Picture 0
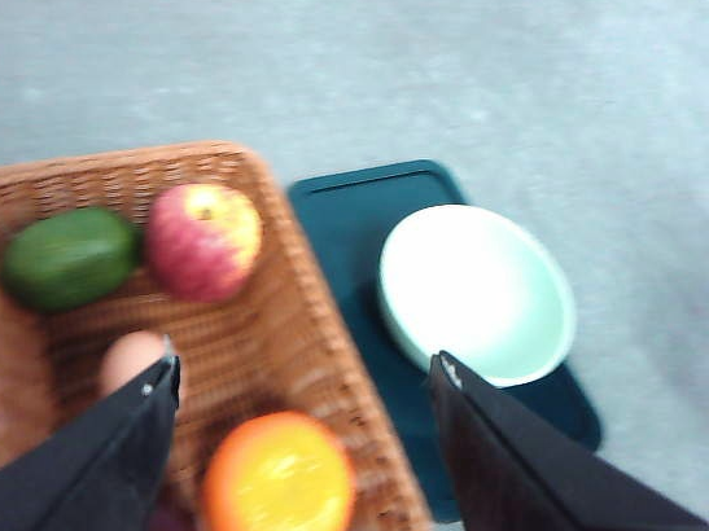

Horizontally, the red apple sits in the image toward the left.
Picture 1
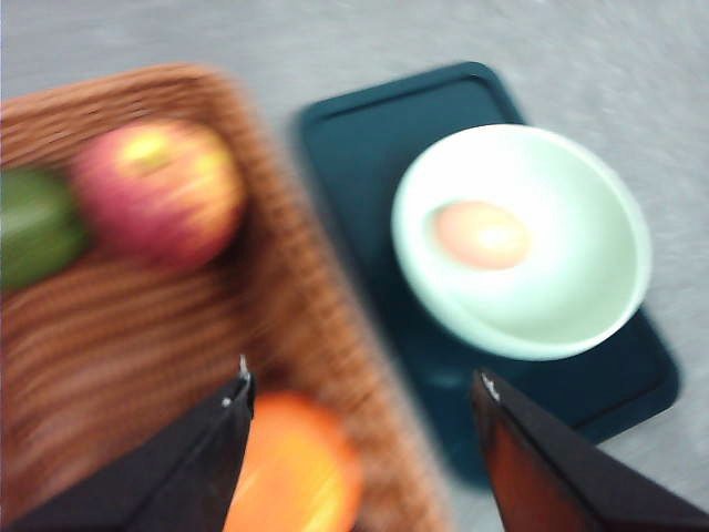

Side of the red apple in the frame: left.
